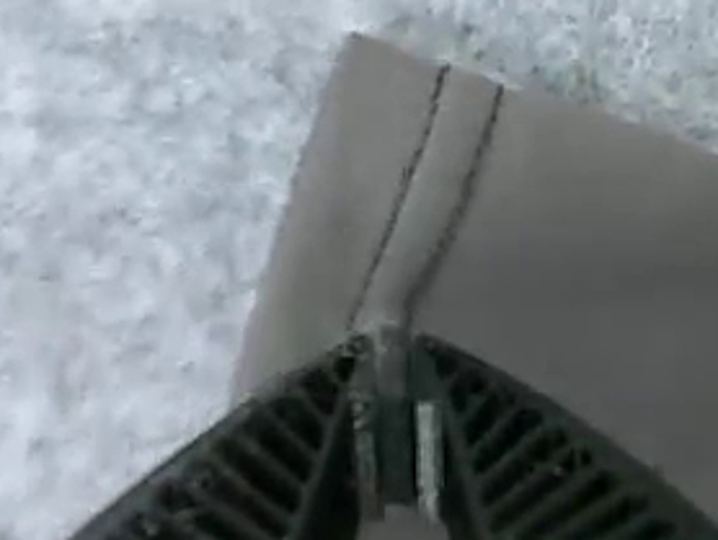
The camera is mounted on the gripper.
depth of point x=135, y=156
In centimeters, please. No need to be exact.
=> approx. 15 cm
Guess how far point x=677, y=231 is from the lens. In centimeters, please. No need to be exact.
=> approx. 15 cm
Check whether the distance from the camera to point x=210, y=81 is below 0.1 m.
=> no
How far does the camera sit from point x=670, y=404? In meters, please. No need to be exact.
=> approx. 0.16 m
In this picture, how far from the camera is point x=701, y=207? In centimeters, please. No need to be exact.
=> approx. 15 cm
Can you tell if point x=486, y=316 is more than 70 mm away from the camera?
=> yes
